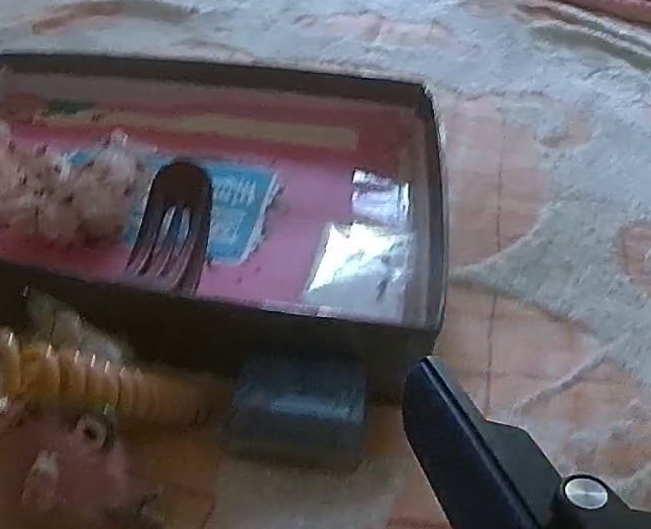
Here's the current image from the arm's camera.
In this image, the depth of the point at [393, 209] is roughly 321 mm.
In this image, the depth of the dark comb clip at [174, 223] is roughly 276 mm.
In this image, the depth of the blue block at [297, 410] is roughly 183 mm.
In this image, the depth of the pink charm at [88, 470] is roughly 154 mm.
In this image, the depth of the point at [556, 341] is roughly 253 mm.
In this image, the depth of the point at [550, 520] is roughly 77 mm.
